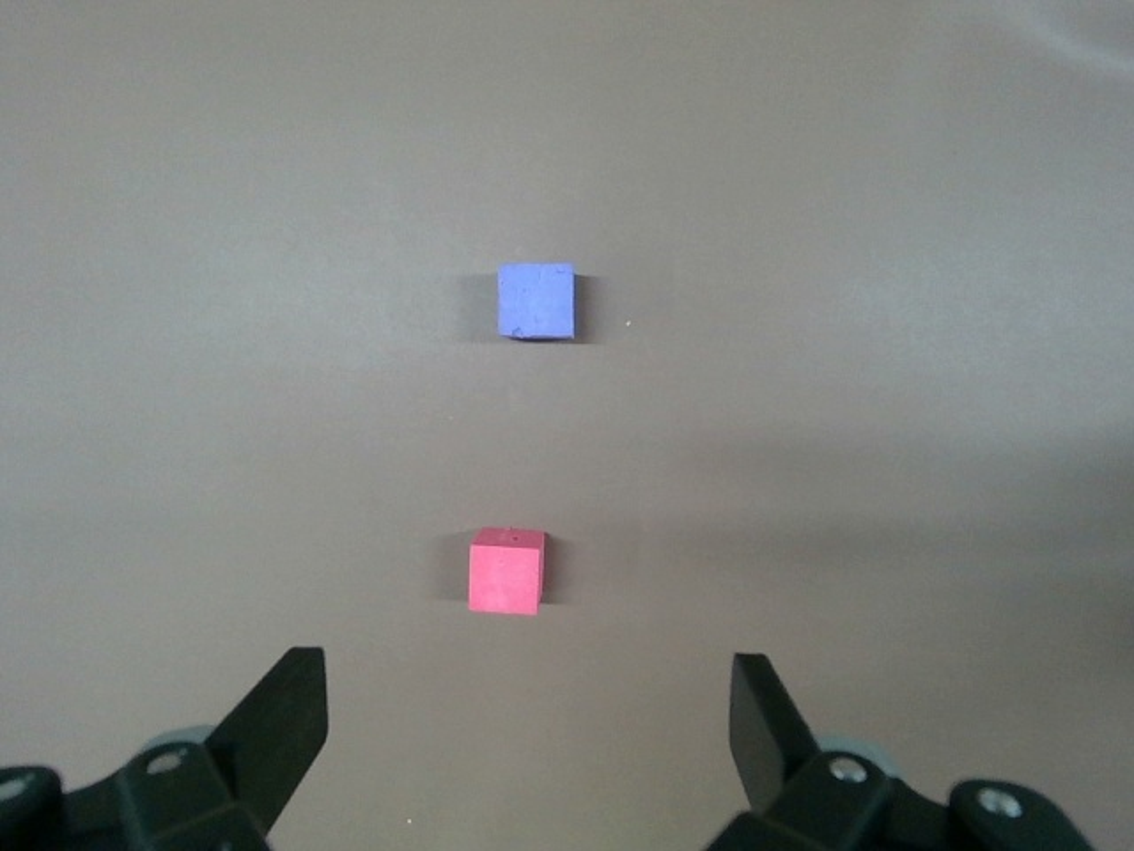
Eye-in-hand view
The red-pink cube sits 58.9 centimeters from the camera.
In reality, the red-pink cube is 6.5 centimeters wide.
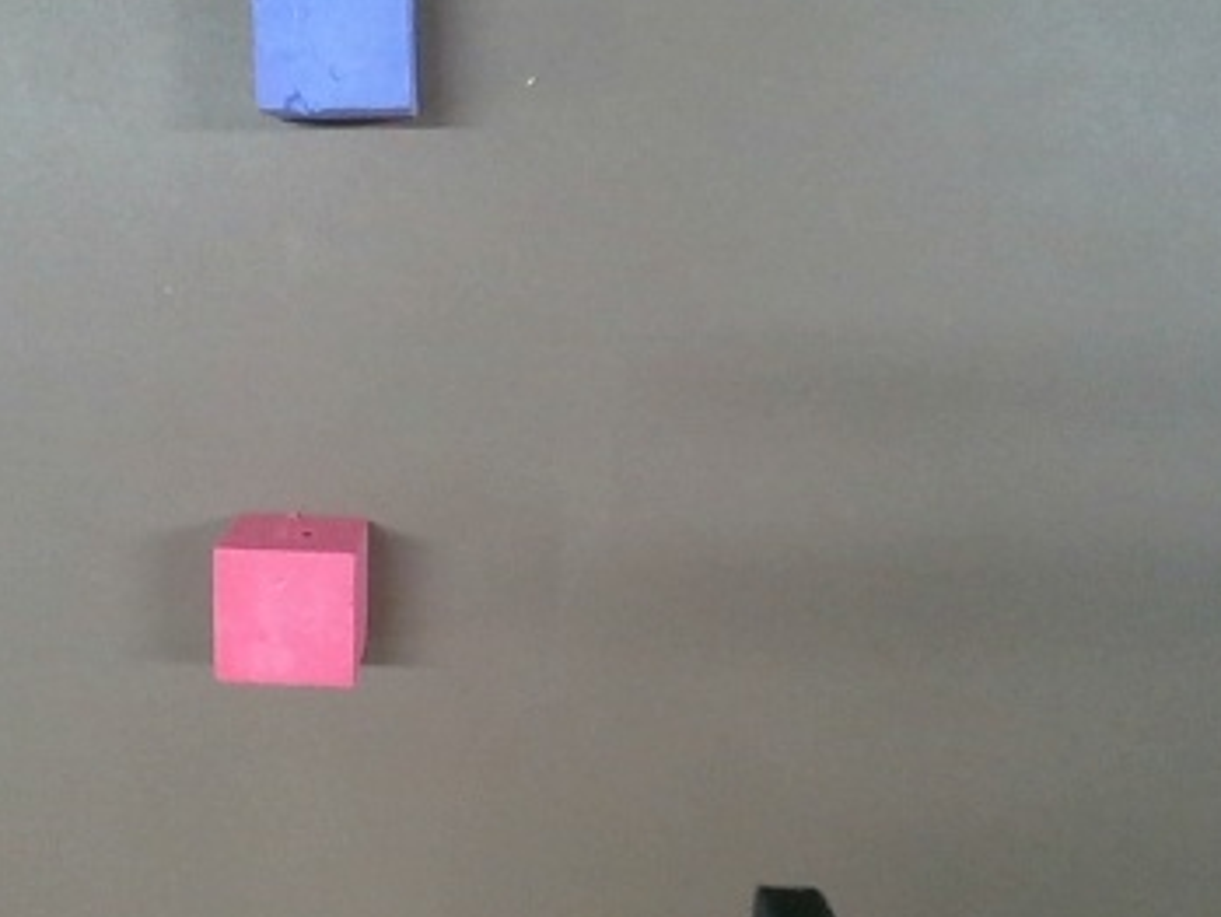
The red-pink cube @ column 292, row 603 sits 57.0 centimeters from the camera.
